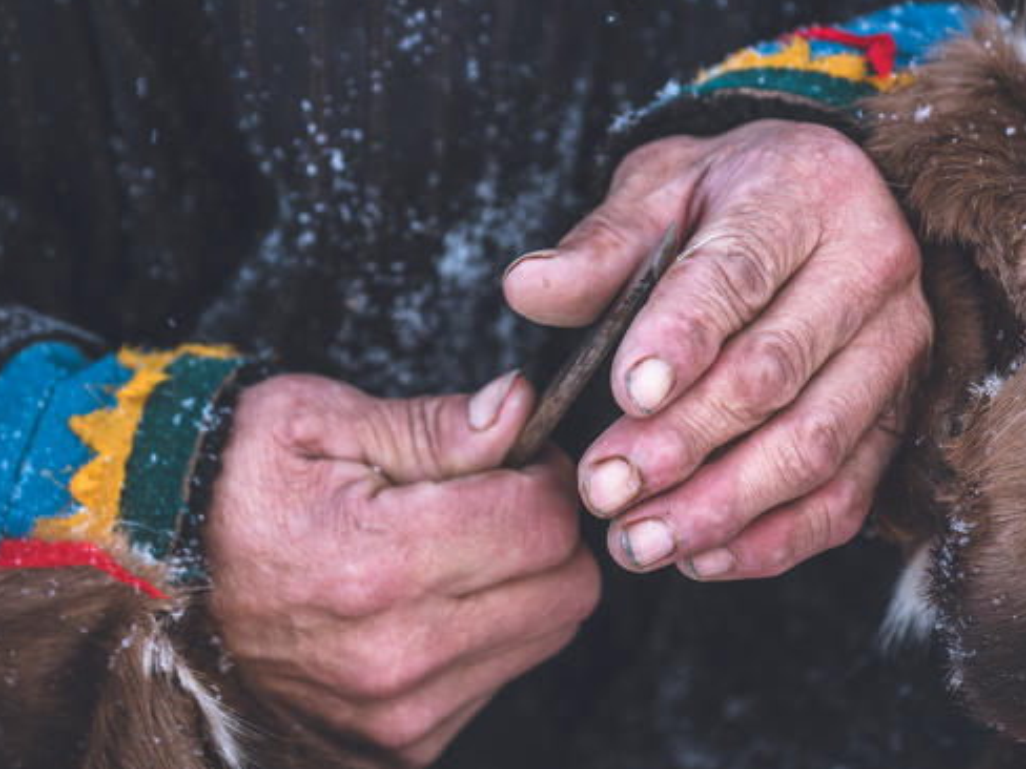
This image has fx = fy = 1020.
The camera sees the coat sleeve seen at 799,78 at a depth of 29.9 cm.
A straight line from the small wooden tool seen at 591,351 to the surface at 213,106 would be 17.0 cm long.
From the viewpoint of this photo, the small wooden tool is 25.8 cm away.
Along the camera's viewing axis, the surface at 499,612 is 29.4 cm out.
